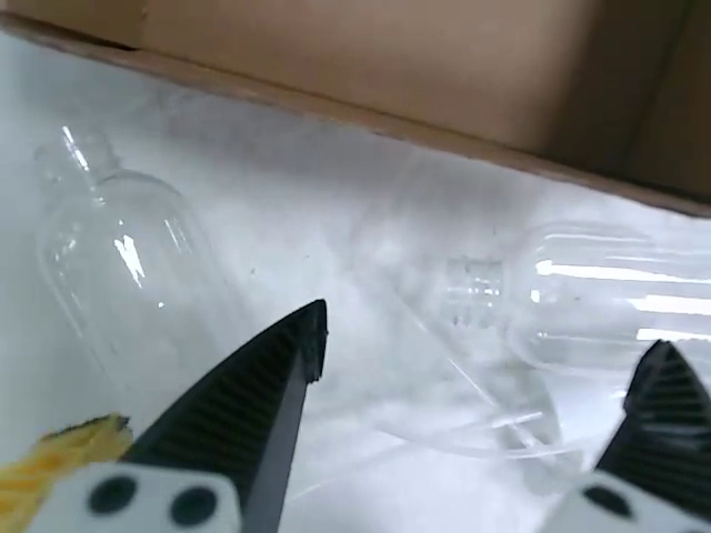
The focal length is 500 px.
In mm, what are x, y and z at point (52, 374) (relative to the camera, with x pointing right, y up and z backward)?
(-109, -38, -176)

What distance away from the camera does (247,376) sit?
0.105 meters

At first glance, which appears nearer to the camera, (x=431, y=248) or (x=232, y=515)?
(x=232, y=515)

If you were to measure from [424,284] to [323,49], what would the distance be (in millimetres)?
77

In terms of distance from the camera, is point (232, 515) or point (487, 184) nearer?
point (232, 515)

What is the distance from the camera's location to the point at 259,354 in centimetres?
11.2

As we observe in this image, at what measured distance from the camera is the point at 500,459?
0.174 meters

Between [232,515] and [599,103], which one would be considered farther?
[599,103]

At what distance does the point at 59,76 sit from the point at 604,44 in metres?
0.162

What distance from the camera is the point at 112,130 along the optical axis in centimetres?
15.6

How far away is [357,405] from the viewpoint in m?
0.172

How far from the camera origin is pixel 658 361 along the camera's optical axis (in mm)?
108

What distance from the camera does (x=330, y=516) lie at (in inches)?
7.21

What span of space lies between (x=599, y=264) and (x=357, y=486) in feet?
0.368

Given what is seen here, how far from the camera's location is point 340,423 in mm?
174

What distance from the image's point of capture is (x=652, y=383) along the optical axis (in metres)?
0.101

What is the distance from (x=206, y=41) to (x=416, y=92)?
2.48 inches

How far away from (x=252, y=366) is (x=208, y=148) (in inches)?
3.12

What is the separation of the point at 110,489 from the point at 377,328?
0.337ft

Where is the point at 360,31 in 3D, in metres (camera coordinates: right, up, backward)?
(-0.001, 0.068, -0.145)

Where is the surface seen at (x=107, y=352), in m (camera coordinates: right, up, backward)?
(-0.088, -0.029, -0.173)
